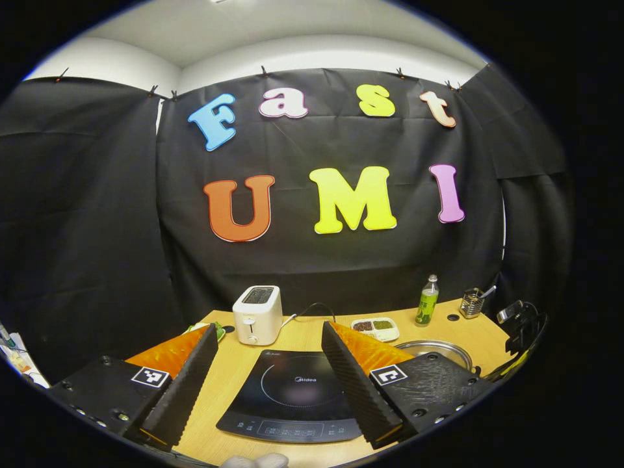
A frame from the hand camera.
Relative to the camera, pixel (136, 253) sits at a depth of 0.620 m.
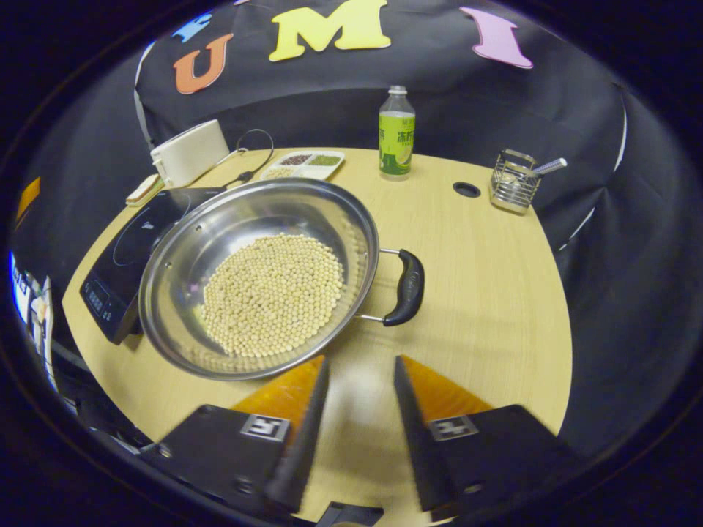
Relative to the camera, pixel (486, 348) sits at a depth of 0.201 m.
